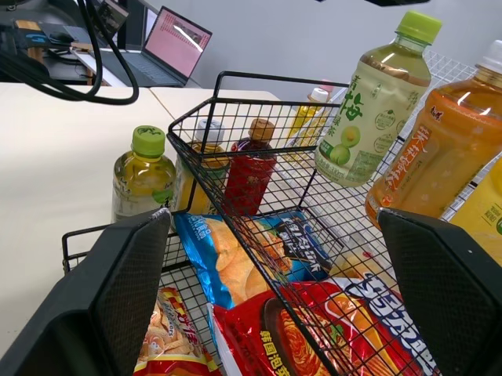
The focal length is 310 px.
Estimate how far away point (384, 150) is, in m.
0.27
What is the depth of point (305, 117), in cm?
56.2
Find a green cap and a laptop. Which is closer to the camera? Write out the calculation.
Green cap: pixel (417, 25), depth: about 22.2 cm
Laptop: pixel (176, 42), depth: about 120.4 cm
Depths: 22.2 < 120.4
Closer: green cap
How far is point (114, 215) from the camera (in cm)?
31.1
